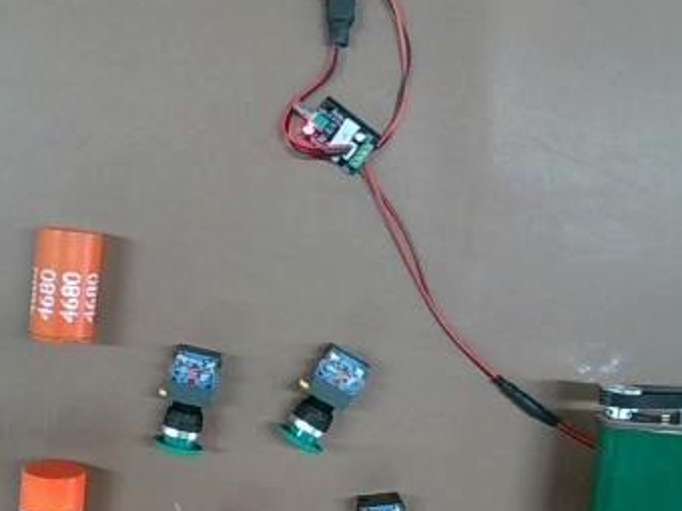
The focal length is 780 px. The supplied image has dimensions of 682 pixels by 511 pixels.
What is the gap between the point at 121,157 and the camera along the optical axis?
571 mm

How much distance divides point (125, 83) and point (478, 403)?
35.6cm

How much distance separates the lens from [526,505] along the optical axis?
0.605 metres

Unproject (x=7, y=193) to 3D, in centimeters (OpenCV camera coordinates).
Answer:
(-24.7, -4.6, 56.6)

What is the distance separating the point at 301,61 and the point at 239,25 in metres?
0.051

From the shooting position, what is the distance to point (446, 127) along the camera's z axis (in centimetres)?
58.8

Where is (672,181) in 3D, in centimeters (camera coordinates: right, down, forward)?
(24.6, -5.4, 60.2)

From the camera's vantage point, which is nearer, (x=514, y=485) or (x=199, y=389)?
(x=199, y=389)

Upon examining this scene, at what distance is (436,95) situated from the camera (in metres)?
0.586

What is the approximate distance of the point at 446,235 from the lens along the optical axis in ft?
1.940

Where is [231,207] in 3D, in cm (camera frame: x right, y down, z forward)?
(-8.2, -3.5, 57.9)

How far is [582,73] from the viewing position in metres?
0.593

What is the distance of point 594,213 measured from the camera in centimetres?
59.8

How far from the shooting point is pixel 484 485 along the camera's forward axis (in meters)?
0.602

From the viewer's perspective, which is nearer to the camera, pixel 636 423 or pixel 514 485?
pixel 636 423

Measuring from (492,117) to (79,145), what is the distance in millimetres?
303

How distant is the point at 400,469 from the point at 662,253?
0.846ft

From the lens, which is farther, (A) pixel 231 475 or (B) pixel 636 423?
(A) pixel 231 475

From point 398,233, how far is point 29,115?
0.932 ft

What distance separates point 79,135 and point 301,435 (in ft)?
0.899

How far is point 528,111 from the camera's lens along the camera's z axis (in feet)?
1.941
